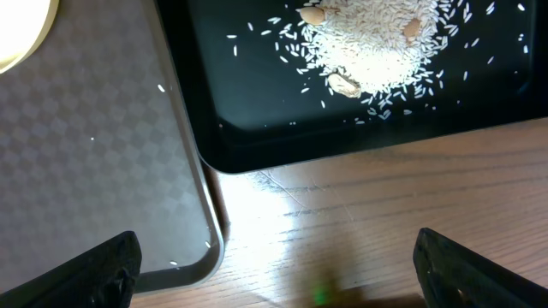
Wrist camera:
**Question:** camera to pixel (290, 271) distance pls
Answer in a sentence.
**Answer:** I'd estimate 275 millimeters.

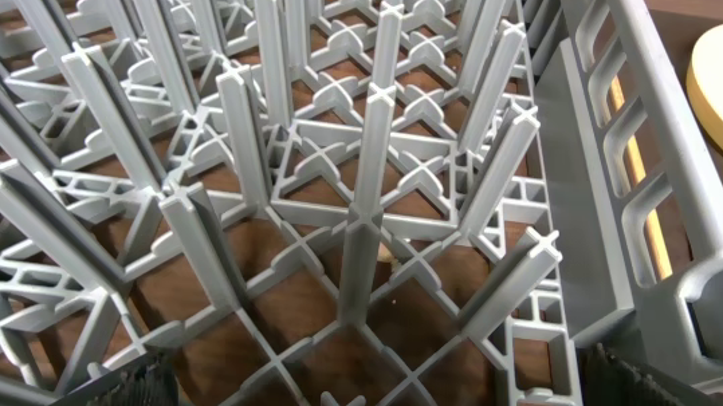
**Question:** camera to pixel (424, 30) distance pls
Answer in a sentence.
**Answer:** I'd estimate 316 millimeters.

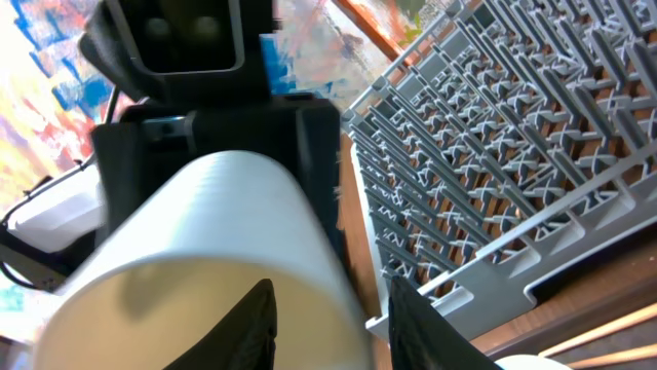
**Question:** camera to pixel (522, 95) distance pls
Answer in a sentence.
**Answer:** I'd estimate 478 millimeters.

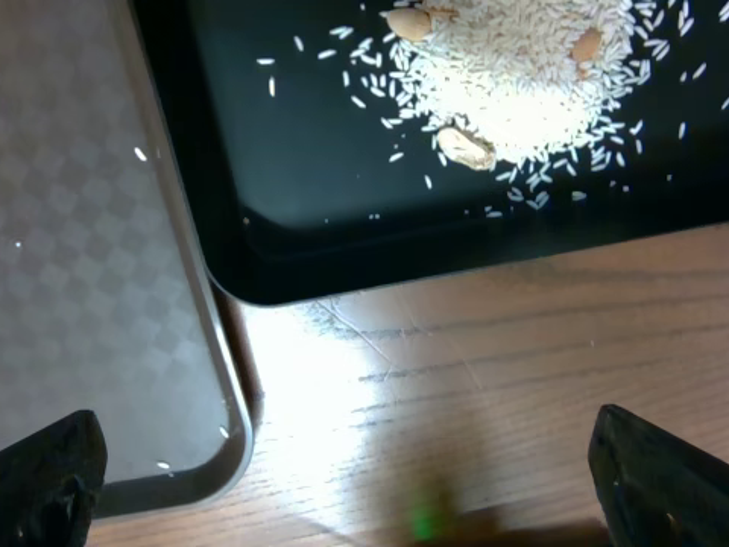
**Question:** camera to pixel (70, 520) distance pls
Answer in a sentence.
**Answer:** I'd estimate 82 millimeters.

